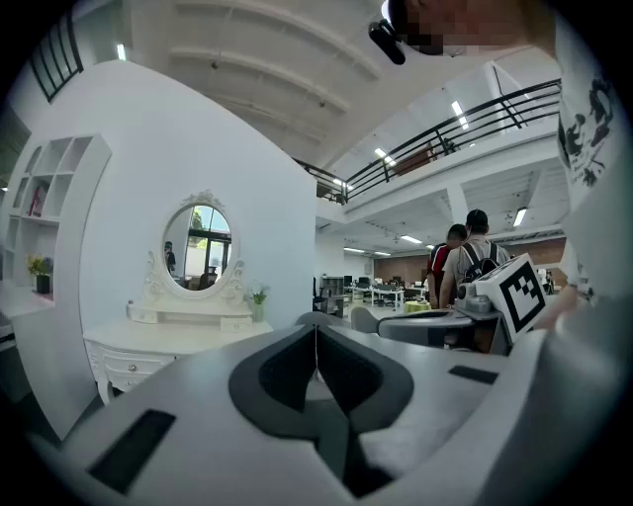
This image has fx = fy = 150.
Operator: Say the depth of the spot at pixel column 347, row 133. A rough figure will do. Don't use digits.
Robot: Three hundred eighty centimetres.
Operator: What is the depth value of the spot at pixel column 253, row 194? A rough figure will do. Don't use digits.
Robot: One hundred six centimetres.
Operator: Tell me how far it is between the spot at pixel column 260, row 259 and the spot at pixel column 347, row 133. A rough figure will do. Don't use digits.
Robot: Four hundred seventy-nine centimetres.
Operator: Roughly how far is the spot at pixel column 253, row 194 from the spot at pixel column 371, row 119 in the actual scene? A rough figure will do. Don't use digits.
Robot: Four hundred fourteen centimetres.
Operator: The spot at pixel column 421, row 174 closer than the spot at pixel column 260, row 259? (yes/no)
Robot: No.
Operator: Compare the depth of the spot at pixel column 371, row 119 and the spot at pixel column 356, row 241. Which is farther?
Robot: The spot at pixel column 356, row 241.
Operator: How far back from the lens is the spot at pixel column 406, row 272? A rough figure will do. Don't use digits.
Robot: Five hundred sixty-four centimetres.
